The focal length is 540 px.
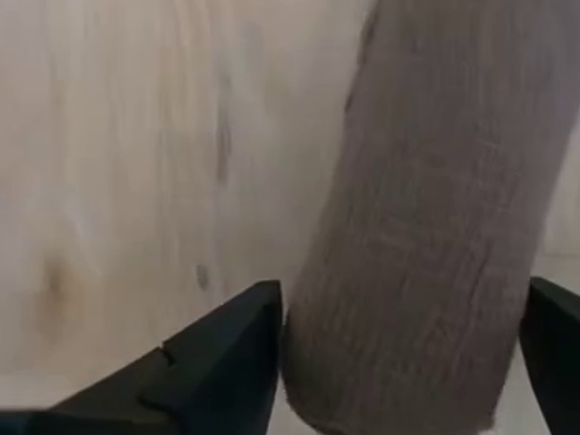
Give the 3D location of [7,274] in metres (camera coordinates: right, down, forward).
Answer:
(-0.062, 0.012, 0.126)

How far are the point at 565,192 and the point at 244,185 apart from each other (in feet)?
0.23

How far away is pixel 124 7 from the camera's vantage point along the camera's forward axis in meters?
0.12

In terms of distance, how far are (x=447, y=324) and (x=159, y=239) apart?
66 millimetres

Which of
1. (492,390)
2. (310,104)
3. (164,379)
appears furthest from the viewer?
(310,104)

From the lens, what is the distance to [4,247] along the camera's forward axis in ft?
0.41

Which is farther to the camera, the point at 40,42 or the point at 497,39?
the point at 40,42

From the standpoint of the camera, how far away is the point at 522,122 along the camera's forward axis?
8.4 cm

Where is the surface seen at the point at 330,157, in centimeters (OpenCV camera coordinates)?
(0.9, -1.3, 11.6)

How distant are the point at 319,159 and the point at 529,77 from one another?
47mm

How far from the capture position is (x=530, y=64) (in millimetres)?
83

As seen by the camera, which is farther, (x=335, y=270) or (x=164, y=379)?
(x=335, y=270)

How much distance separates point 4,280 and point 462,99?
0.346 feet

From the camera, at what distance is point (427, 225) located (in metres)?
0.09

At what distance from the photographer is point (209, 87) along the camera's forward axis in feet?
0.39

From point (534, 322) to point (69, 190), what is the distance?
0.10m

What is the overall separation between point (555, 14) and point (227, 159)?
0.07 metres

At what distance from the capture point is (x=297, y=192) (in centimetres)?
11.7

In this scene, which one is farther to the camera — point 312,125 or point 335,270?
point 312,125

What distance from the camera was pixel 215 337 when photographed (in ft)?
0.26

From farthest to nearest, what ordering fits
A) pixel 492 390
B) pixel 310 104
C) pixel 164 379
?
pixel 310 104 → pixel 492 390 → pixel 164 379

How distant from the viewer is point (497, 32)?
3.25 inches

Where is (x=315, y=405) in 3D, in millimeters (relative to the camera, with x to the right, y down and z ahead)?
(4, 31, 88)
